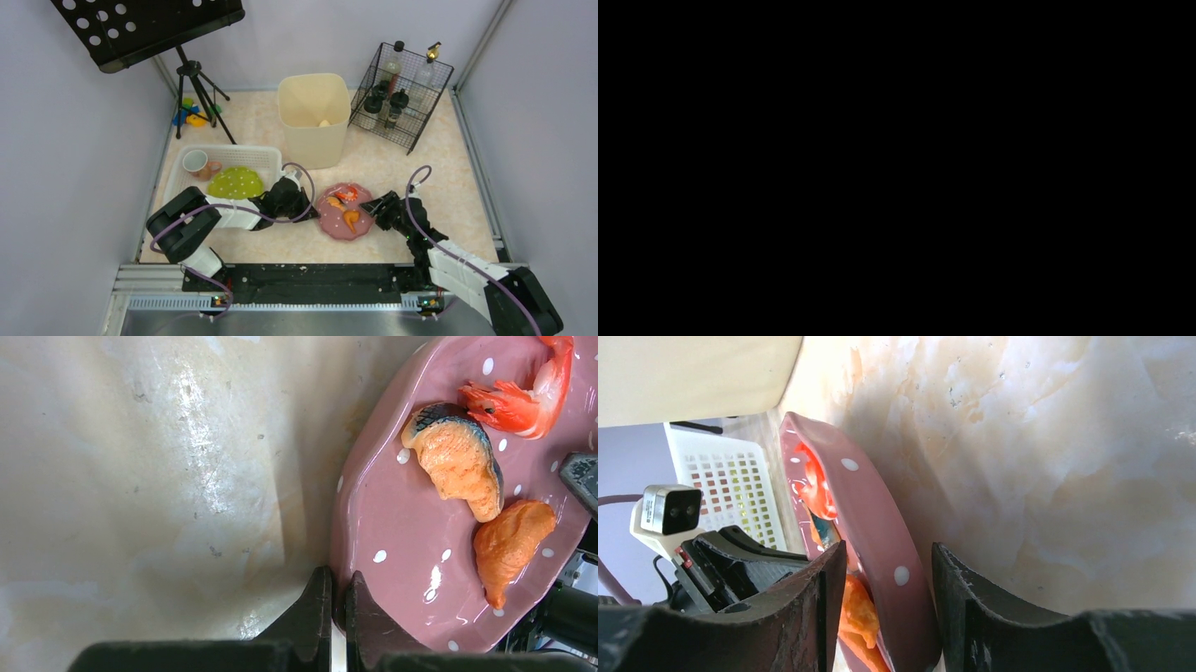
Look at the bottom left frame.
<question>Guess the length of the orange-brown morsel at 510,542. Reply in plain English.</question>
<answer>In the real world, the longest dimension of the orange-brown morsel at 510,542 is about 53 millimetres.</answer>
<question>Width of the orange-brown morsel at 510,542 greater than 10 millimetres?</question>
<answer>yep</answer>
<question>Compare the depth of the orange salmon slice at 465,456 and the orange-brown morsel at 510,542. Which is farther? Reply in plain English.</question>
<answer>Of the orange salmon slice at 465,456 and the orange-brown morsel at 510,542, the more distant from the viewpoint is the orange-brown morsel.</answer>
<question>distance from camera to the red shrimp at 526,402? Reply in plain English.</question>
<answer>In this image, the depth of the red shrimp at 526,402 is roughly 145 millimetres.</answer>
